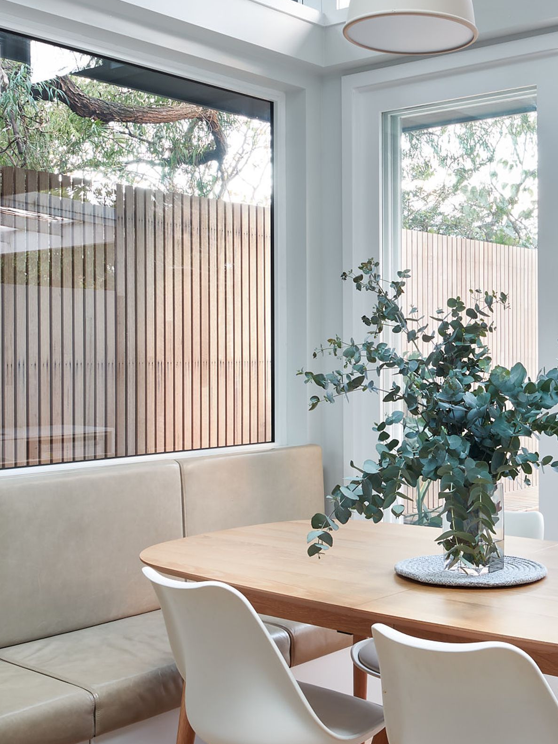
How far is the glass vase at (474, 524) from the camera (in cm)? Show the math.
Edge pixels: (474, 484), (474, 576)
Physical span ≈ 21.5 cm
Span in pixels = 576 − 484 = 92 px
Focal length ≈ 950 px
Depth = focal length × physical span / span in pixels = 950 × 21.5 / 92 = 222.0 cm
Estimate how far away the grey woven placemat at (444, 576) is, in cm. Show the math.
Edge pixels: (394, 570), (546, 572)
Physical span ≈ 36.4 cm
Span in pixels = √((546 − 394)² + (572 − 570)²) = 152 px
Depth = focal length × physical span / span in pixels = 950 × 36.4 / 152 = 227.5 cm
